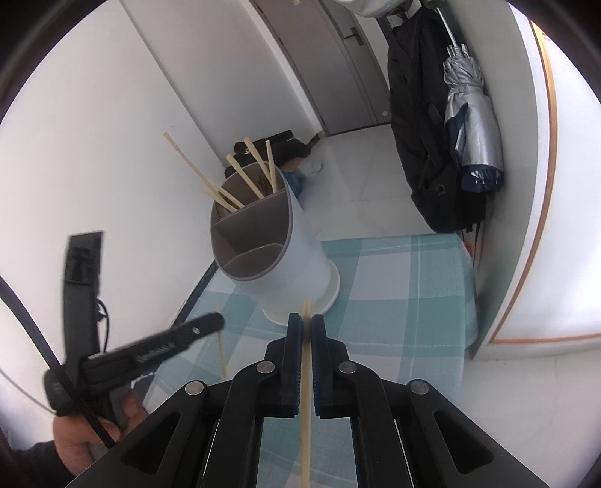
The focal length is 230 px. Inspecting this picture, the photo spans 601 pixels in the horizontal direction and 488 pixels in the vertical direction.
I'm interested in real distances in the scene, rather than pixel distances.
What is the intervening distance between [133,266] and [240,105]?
1353mm

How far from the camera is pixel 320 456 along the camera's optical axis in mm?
160

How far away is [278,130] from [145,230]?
1.437m

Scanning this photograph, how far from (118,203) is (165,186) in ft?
0.910

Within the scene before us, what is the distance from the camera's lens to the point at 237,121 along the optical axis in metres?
1.400

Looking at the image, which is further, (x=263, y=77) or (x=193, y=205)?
(x=263, y=77)

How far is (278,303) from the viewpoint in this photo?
0.244m

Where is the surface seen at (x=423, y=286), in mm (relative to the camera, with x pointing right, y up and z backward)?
(134, -29, -242)

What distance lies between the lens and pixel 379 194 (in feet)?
3.687

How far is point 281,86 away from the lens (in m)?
1.801

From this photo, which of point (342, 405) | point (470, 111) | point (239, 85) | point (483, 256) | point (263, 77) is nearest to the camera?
point (342, 405)

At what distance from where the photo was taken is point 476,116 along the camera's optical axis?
0.642 ft

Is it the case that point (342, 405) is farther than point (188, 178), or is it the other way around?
point (188, 178)

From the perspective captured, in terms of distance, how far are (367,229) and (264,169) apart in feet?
2.673

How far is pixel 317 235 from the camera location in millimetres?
1105

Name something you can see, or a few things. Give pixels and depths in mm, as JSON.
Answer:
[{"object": "black jacket", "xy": [420, 124], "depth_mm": 290}, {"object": "door", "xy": [322, 63], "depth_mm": 1641}]

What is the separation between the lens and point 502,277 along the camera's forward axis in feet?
0.922

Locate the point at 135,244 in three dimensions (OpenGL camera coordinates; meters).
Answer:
(-0.798, 0.079, -0.862)
